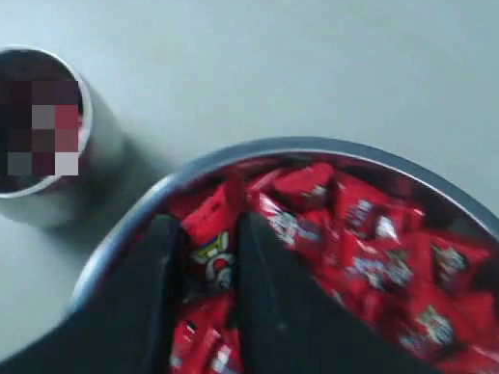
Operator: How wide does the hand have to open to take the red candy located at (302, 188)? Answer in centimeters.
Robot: about 2.6 centimeters
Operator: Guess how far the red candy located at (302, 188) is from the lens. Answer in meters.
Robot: about 0.232 meters
